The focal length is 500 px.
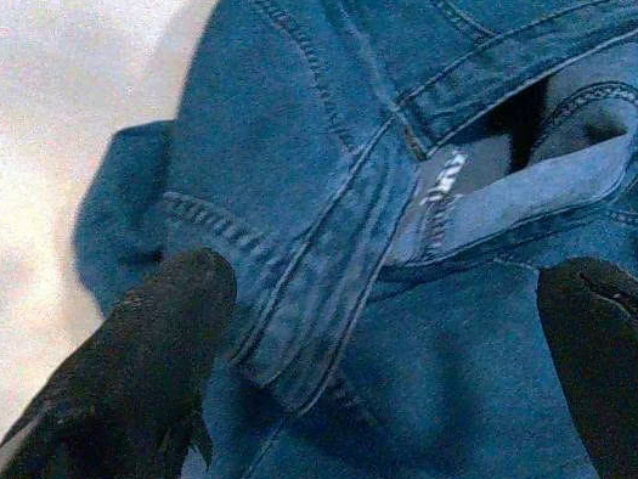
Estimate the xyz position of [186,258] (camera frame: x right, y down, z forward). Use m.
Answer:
(-0.026, 0.004, 0.097)

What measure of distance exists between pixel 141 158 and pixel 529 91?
0.675 ft

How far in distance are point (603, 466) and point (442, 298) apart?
0.151m

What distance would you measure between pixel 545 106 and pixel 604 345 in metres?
0.208

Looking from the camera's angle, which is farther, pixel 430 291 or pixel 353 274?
pixel 430 291

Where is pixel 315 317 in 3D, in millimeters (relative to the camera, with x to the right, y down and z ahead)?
(-1, 28, 176)

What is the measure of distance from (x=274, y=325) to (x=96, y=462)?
0.362 ft

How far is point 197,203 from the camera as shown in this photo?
0.195 metres

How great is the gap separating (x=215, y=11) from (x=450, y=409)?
212 mm

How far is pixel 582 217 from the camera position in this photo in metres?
0.259

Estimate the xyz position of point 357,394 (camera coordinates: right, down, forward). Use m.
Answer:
(0.016, 0.065, 0.206)

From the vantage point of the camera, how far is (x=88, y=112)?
10.33 inches

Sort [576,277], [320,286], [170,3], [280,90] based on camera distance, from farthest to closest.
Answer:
[170,3] > [280,90] > [320,286] > [576,277]

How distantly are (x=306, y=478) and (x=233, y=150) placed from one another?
0.453 ft

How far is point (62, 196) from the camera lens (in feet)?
0.804

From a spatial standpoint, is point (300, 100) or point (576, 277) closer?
point (576, 277)

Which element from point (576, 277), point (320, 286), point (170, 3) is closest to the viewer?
point (576, 277)

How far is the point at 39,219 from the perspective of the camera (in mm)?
240

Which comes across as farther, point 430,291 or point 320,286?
point 430,291

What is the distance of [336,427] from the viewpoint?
0.683ft

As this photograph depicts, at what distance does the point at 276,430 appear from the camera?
0.208m

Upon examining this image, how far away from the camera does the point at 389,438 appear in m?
0.204

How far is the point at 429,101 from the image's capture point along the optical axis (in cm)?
27.1
